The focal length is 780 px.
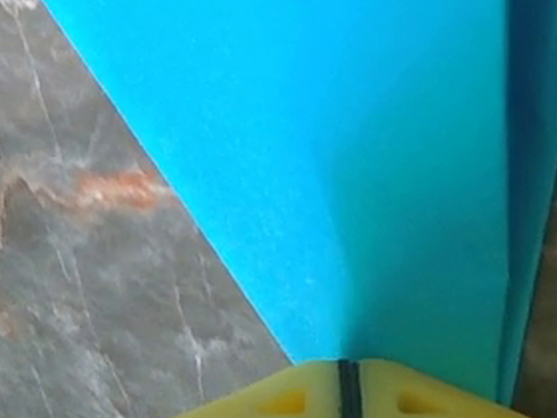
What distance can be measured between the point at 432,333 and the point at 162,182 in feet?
0.145

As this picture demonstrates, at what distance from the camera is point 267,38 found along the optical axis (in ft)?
0.248

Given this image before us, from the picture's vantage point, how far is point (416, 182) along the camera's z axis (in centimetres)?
7.2

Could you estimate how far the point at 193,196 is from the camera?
99mm

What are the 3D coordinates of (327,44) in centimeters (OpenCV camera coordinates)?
(0.5, -1.5, 7.1)

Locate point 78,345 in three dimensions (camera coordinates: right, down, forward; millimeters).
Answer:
(-35, 24, 146)

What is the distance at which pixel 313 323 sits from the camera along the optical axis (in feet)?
0.300

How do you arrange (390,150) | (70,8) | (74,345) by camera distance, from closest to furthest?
(390,150) < (70,8) < (74,345)

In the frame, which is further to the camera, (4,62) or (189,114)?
(4,62)

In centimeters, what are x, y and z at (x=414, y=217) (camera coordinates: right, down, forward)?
(1.3, 0.1, 7.4)

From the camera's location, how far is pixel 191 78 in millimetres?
87

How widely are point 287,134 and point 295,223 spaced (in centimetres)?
1.1

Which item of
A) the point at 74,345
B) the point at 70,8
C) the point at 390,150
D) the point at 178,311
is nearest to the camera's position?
the point at 390,150

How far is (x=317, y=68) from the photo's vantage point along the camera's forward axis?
7.3 centimetres

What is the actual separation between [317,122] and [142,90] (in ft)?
0.092

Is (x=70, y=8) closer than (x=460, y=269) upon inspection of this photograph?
No

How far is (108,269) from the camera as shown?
12.7 cm

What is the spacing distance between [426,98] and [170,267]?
5.9cm

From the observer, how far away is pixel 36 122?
12.3 cm

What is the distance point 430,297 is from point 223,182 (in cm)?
2.8

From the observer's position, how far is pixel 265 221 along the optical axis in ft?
0.293

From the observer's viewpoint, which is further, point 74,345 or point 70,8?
point 74,345
